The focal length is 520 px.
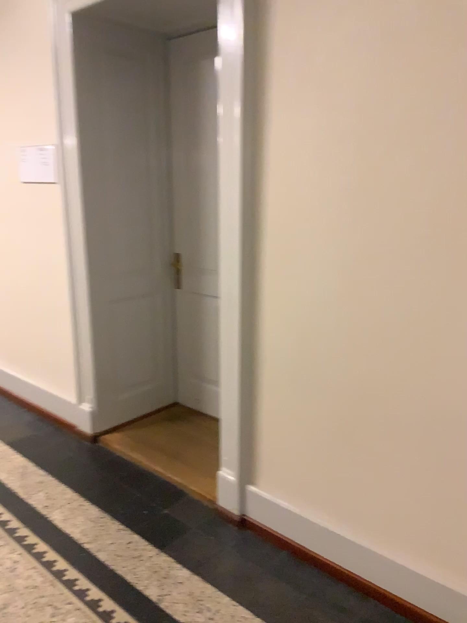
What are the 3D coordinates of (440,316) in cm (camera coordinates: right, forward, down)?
(66, 165, 4)

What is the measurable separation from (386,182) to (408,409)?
2.50 feet

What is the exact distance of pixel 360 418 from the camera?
1891 millimetres

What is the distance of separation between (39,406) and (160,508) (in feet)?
4.68

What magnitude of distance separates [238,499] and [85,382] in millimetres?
1201

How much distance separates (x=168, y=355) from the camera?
3469mm

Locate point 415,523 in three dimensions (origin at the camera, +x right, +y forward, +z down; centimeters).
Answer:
(64, 182, 77)

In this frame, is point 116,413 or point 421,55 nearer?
point 421,55

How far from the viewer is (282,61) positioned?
74.7 inches

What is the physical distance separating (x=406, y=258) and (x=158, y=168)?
1.95 meters

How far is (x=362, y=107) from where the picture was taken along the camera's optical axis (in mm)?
1705

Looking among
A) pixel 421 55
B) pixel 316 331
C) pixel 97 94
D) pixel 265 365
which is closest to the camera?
pixel 421 55

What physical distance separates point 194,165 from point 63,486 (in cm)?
187

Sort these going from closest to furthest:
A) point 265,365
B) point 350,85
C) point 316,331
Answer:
point 350,85 → point 316,331 → point 265,365

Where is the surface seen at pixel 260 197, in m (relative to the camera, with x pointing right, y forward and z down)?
(0.11, 2.00, -0.42)

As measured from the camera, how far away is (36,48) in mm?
3039

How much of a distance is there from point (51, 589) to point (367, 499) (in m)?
1.25

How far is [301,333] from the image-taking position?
1999 millimetres

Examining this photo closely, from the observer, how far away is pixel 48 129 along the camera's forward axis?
10.3 ft

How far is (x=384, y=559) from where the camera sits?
6.15 ft

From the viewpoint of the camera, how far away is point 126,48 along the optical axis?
294 centimetres

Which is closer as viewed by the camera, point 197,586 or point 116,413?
point 197,586

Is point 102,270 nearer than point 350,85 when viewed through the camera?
No
